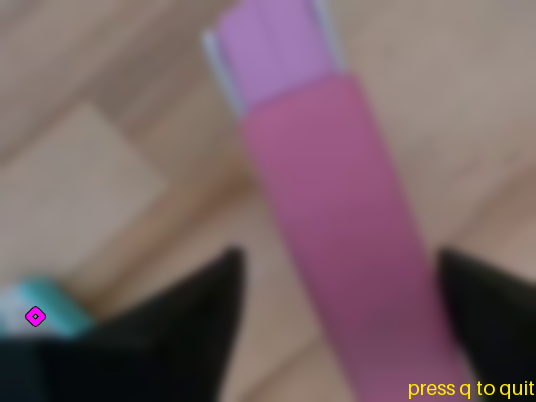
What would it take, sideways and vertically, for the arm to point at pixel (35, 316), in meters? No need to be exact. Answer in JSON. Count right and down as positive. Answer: {"right_m": -0.11, "down_m": 0.03}
